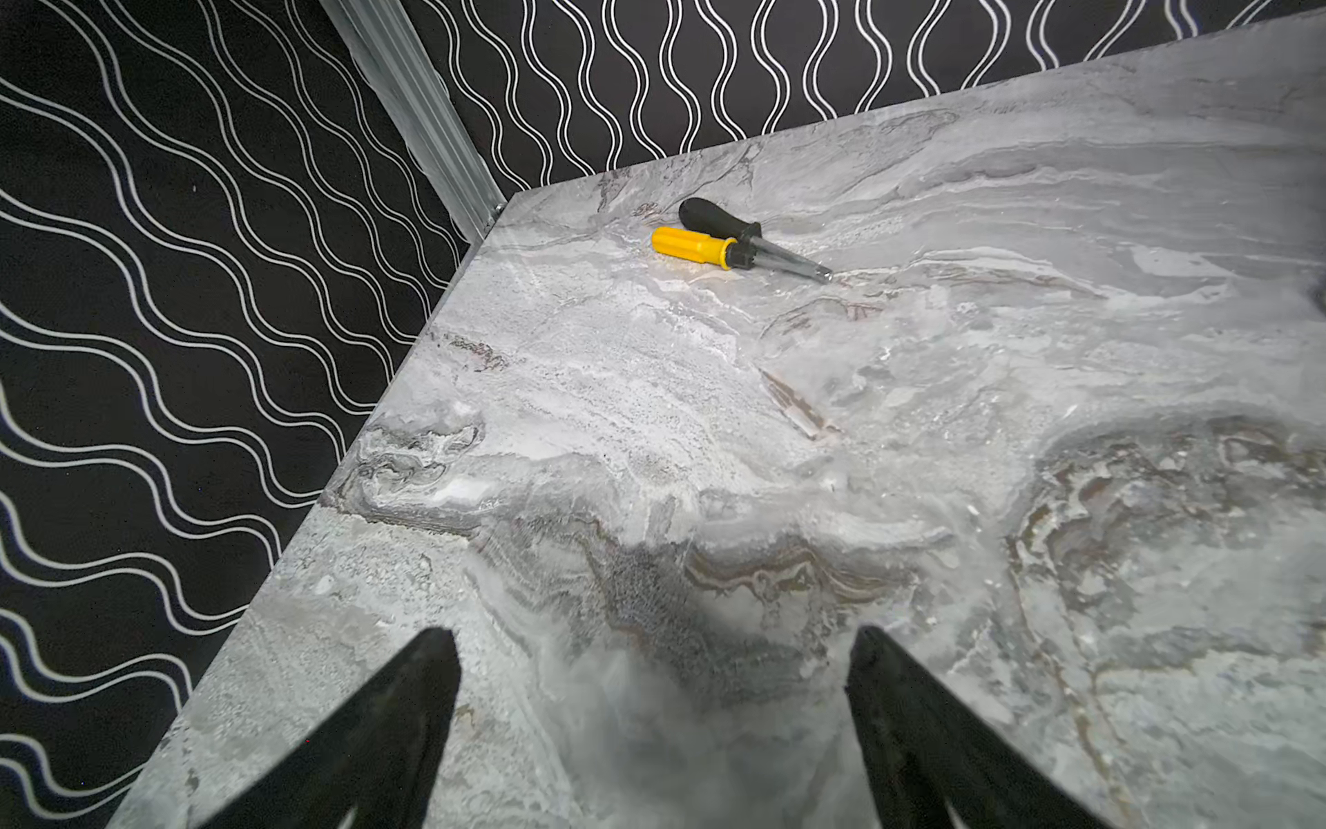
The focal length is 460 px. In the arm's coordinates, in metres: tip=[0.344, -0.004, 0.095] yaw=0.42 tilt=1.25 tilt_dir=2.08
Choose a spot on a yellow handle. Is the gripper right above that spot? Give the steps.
Yellow handle: pixel (679, 243)
Spot straight below the gripper: (721, 739)
Gap right in the picture: about 0.000 m
Gap up in the picture: about 0.268 m
Picture right, in the arm's axes = (cos(yaw), sin(yaw)) = (cos(0.42), sin(0.42)) = (0.913, 0.408)
Picture up, in the arm's axes = (-sin(yaw), cos(yaw)) = (-0.408, 0.913)
Move = gap right * picture right + gap up * picture up = 0.000 * (0.913, 0.408) + 0.268 * (-0.408, 0.913) = (-0.109, 0.245) m
Target = tip + move = (0.344, -0.004) + (-0.109, 0.245) = (0.235, 0.241) m
Length of the move = sqrt((-0.109)^2 + 0.245^2) = 0.268 m
Lined up (within 0.02 m)? 0.268 >= 0.02, so no
